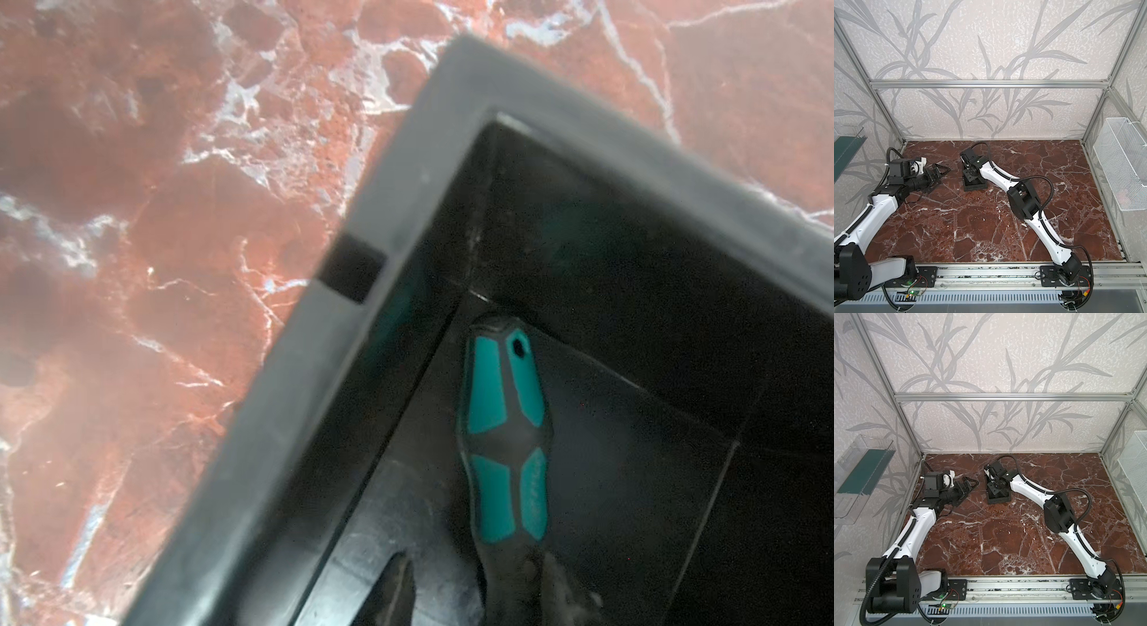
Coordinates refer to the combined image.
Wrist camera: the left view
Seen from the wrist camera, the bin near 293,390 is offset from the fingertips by 0.021 m left.
